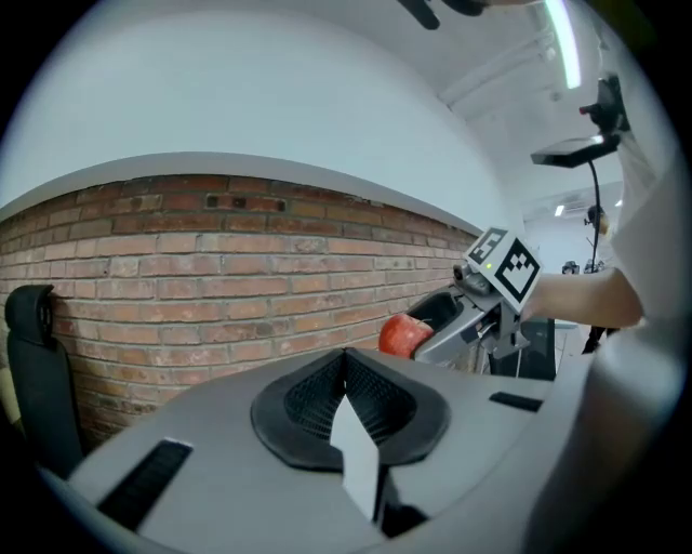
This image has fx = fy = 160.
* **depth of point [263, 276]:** 42.1 centimeters.
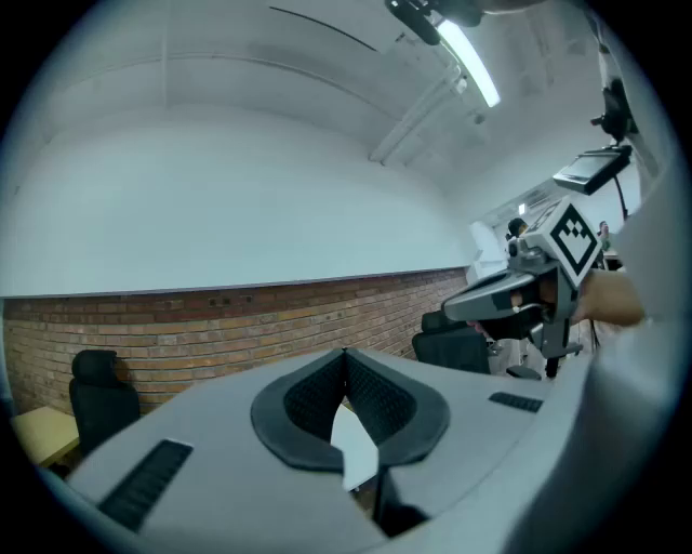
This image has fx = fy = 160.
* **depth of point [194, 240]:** 61.3 centimeters.
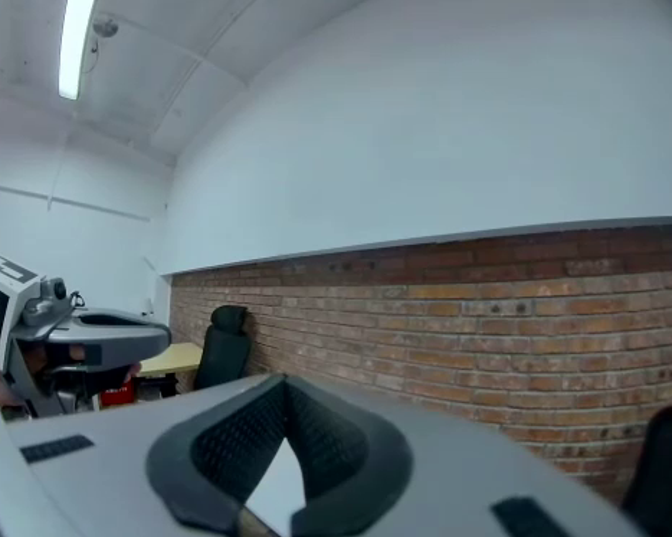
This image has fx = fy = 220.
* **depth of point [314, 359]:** 100.6 centimeters.
